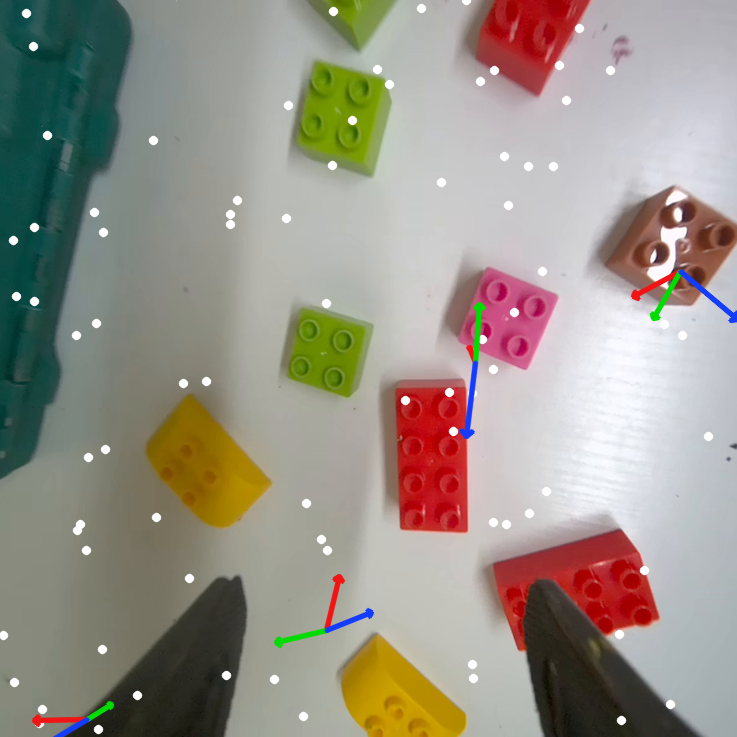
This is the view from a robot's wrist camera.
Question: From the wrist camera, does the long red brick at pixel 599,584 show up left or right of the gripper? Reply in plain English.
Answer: With respect to the fingers, the long red brick at pixel 599,584 is located on the right.

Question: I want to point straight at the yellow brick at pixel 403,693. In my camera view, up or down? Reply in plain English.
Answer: To aim directly at the yellow brick at pixel 403,693, the end effector must shift, in its own camera frame, down.

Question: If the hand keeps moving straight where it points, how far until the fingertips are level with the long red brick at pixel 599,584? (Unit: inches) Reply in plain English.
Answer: Along the tool axis, the long red brick at pixel 599,584 sits beyond the tool tip by 2.2 inches.

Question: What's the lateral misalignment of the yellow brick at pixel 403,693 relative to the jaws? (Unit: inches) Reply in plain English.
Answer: To be in line with the yellow brick at pixel 403,693, the fingertips should slide 0.4 inches to the right.

